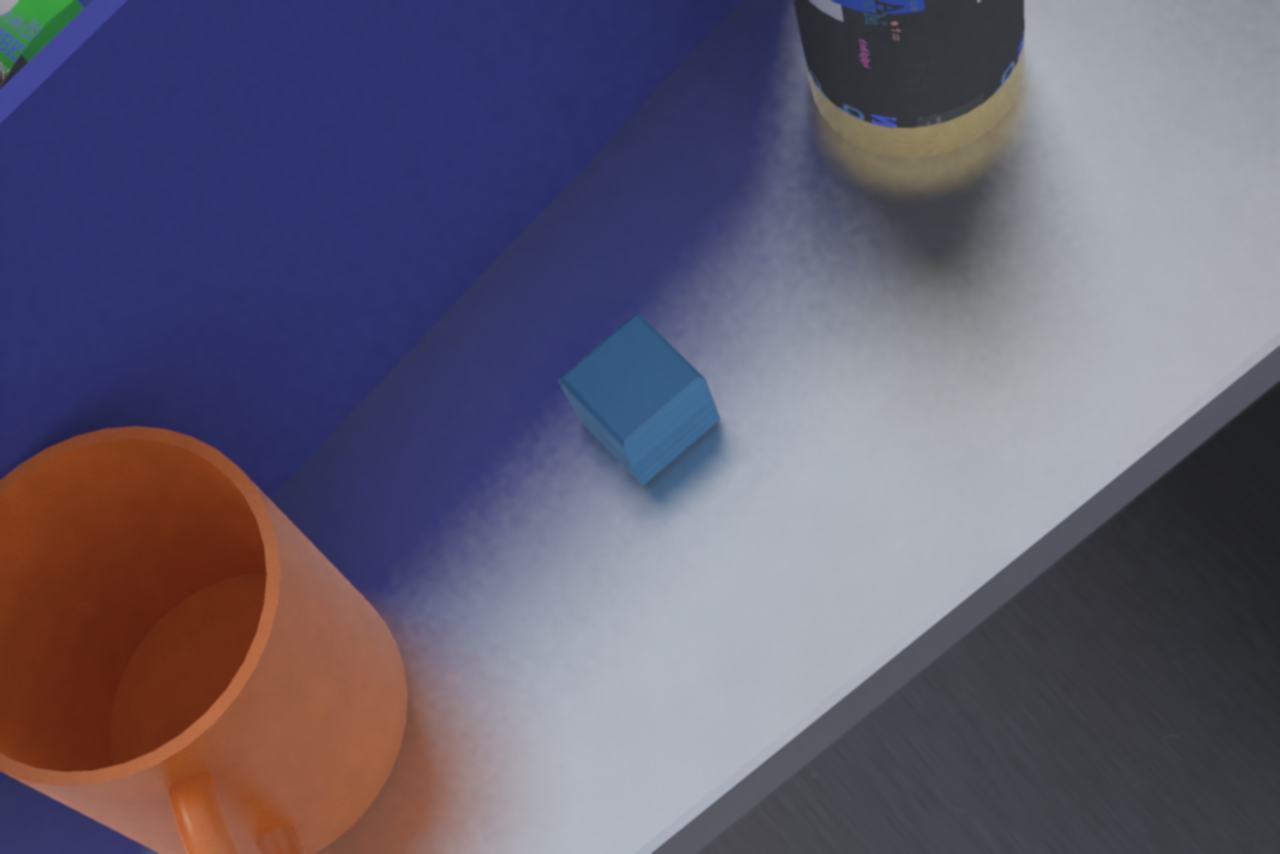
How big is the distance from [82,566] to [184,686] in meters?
0.048

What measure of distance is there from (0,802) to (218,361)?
0.133 m

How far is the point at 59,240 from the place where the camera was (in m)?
0.410

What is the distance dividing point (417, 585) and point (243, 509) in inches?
2.38

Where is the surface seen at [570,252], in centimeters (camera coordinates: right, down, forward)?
(-1.9, -4.8, 54.2)

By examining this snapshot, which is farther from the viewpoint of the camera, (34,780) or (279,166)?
(279,166)

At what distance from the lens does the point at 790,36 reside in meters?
0.558

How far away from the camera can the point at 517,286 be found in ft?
1.775

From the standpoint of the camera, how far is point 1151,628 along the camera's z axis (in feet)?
3.982

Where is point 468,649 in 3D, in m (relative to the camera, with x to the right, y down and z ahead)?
(-0.044, 0.057, 0.500)

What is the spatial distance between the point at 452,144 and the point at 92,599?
0.145 meters

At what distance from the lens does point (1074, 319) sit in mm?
505

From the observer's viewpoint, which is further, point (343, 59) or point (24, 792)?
point (24, 792)

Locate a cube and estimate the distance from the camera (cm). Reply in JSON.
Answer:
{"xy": [640, 398], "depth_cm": 48.9}

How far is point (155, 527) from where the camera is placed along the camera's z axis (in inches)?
18.93

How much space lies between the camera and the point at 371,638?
1.563ft

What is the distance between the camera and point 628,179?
0.548 metres

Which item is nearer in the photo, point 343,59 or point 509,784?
point 343,59
